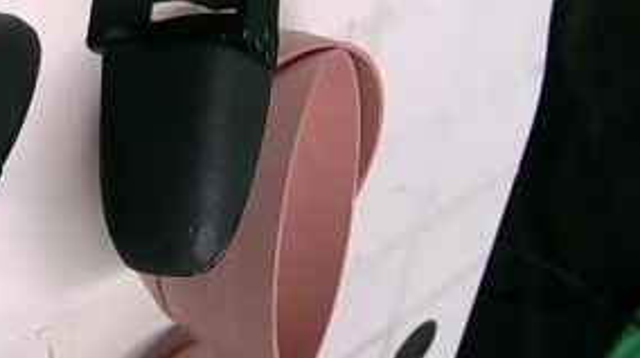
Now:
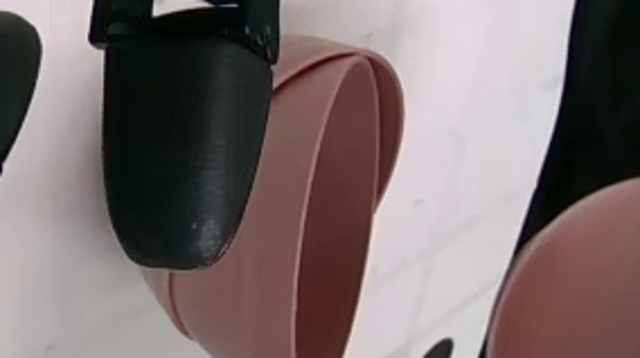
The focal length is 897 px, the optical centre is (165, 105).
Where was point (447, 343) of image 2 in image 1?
[430, 325]
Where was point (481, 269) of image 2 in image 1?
[463, 252]
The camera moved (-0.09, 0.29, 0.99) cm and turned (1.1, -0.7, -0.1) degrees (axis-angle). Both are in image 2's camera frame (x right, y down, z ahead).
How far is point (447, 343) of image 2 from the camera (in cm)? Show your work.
Match in image 1: (430, 325)
Lens distortion: small
Without the rotation = (430, 325) rotated by (-1.1, 0.7, 0.1) degrees = (443, 345)
Shift in x = 443 − 447 = -4 px, too small to triangulate
Estimated depth ≈ 68.3 cm
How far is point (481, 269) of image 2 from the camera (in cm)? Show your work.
Match in image 1: (463, 252)
Lens distortion: small
Without the rotation = (463, 252) rotated by (-1.1, 0.7, 0.1) degrees = (476, 271)
Shift in x = 476 − 481 = -5 px, too small to triangulate
Estimated depth ≈ 65.9 cm
